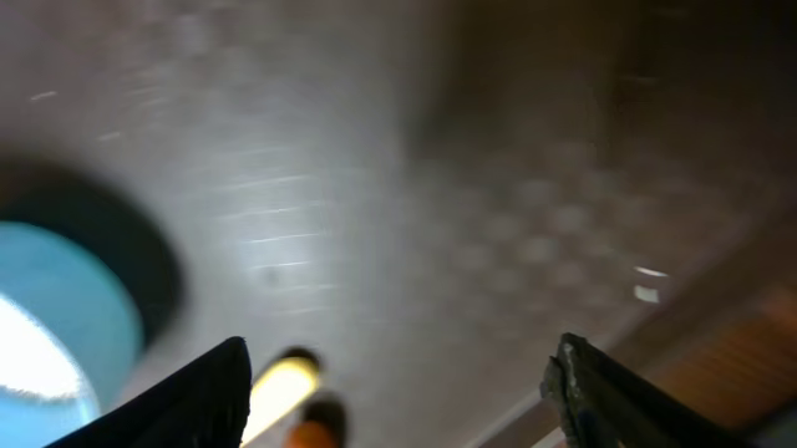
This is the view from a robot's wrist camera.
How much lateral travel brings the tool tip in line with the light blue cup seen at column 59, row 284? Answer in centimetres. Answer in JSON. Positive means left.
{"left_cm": 13.3}
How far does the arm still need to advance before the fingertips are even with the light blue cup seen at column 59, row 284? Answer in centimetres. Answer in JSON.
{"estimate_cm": 6.1}
